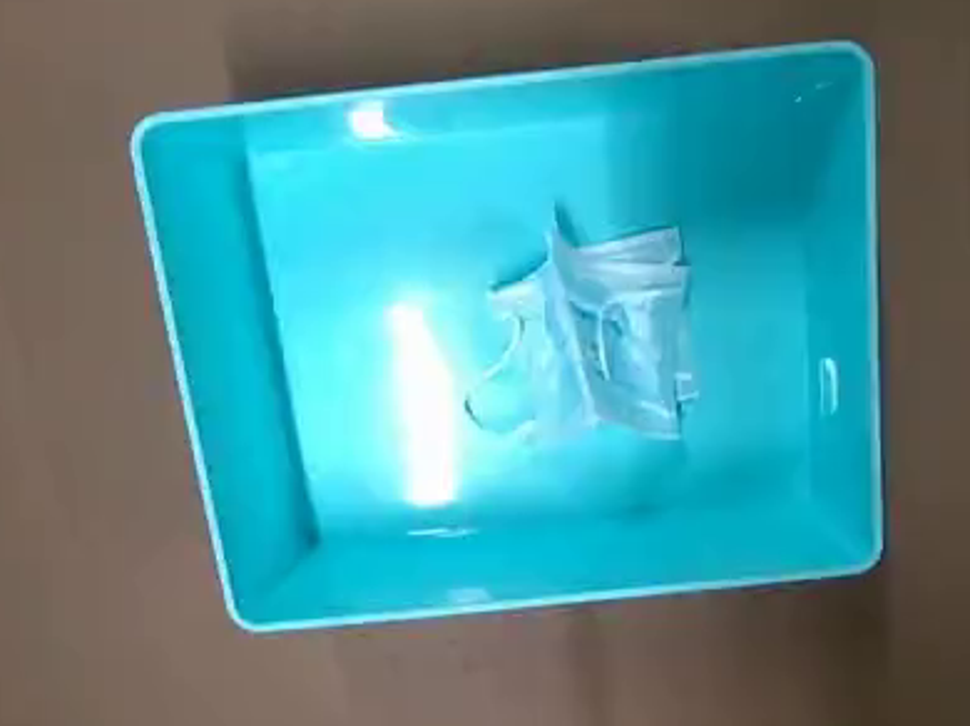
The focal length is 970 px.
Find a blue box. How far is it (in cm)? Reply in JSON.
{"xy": [337, 232], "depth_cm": 52.2}
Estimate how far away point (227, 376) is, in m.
0.490
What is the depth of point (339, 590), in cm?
51.7
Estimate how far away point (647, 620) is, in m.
0.583
